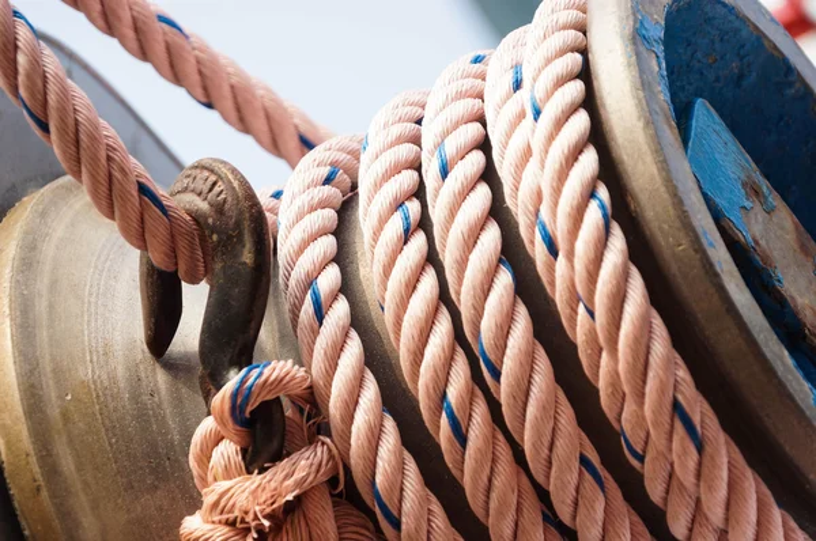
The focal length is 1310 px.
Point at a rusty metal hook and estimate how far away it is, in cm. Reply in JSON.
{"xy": [227, 290], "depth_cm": 58.2}
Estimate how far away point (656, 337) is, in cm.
52.7
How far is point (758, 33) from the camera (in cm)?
68.0
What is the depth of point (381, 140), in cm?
61.2
